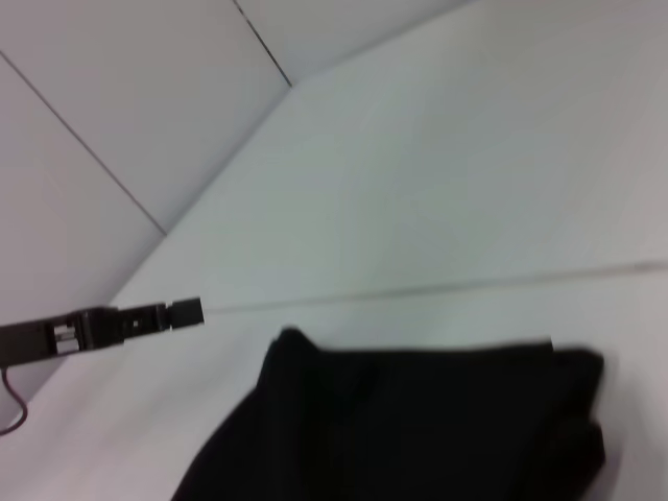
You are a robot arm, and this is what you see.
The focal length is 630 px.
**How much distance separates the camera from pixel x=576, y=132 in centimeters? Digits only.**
52.6

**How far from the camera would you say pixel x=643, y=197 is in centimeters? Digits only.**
42.1

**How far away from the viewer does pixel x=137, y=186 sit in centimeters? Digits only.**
95.9

